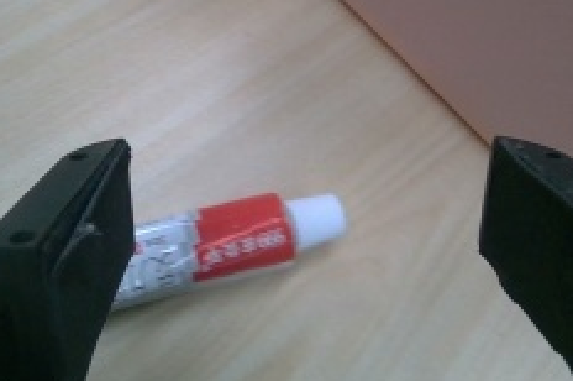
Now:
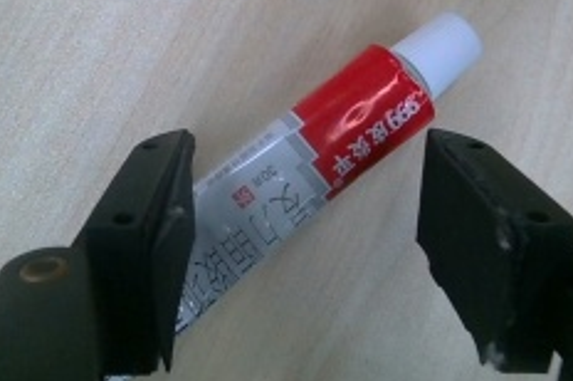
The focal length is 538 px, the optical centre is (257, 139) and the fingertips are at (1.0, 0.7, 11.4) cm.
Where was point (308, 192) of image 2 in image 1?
[180, 265]
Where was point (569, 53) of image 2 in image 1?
[432, 270]
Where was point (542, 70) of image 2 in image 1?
[407, 274]
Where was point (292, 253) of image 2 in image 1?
[155, 329]
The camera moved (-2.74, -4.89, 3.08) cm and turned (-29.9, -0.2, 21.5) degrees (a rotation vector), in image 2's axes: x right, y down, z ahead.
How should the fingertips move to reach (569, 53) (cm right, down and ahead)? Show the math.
In image 1: (432, 270)
Lens distortion: small
Corrected for the turn = (432, 270) rotated by (29.9, 0.2, -21.5) degrees = (424, -90)
Shift in x = 424 - 569 = -145 px
Pixels from centre = 424 - 257 = 167 px
Depth = (focal length · move right - pixels from centre · move ahead) / shift = (538 · (-2.74) - 167 · 3.08) / (-145) = (-1474.12 - 514.36) / (-145) = -1988.48 / (-145) = 13.7 cm
Right of the camera = (x - centre x) · depth / focal length = (569 - 257) · 13.7 / 538 = 7.9 cm
Down from the camera = (y - centre y) · depth / focal length = (53 - 139) · 13.7 / 538 = -2.2 cm
Offset = (right, down, depth) - fingertips = (7.9, -2.2, 13.7) - (1.0, 0.7, 11.4) = (6.9, -2.9, 2.3) cm
If I closed now, would that point be between the fingertips? no
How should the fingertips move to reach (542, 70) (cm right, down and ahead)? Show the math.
In image 1: (407, 274)
Lens distortion: small
Corrected for the turn = (407, 274) rotated by (29.9, 0.2, -21.5) degrees = (400, -75)
Shift in y = -75 - 70 = -145 px
Pixels from centre = -75 - 139 = -214 px
Depth = (focal length · move down - pixels from centre · move ahead) / shift = (538 · (-4.89) - (-214) · 3.08) / (-145) = (-2630.82 - (-659.12)) / (-145) = -1971.7 / (-145) = 13.6 cm
Right of the camera = (x - centre x) · depth / focal length = (542 - 257) · 13.6 / 538 = 7.2 cm
Down from the camera = (y - centre y) · depth / focal length = (70 - 139) · 13.6 / 538 = -1.7 cm
Offset = (right, down, depth) - fingertips = (7.2, -1.7, 13.6) - (1.0, 0.7, 11.4) = (6.2, -2.4, 2.2) cm
If I closed now, would that point be between the fingertips? no
